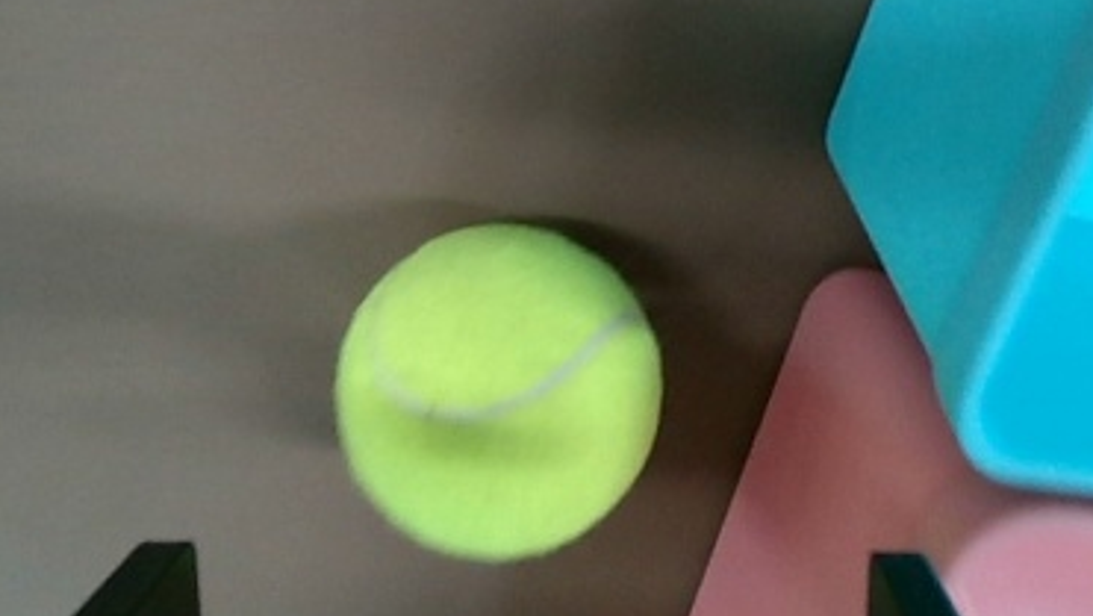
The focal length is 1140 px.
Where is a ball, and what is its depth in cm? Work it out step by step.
Pixel: (499, 393)
Edges: (382, 510), (617, 275)
Apparent size = sqrt((617 - 382)^2 + (510 - 275)^2) = 332 px
True size ≈ 6.5 cm
Depth = focal length * true size / apparent size = 1140 * 6.5 / 332 = 22.3 cm
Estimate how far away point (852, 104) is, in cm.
24.1
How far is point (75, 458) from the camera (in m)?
0.262
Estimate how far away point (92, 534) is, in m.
0.271
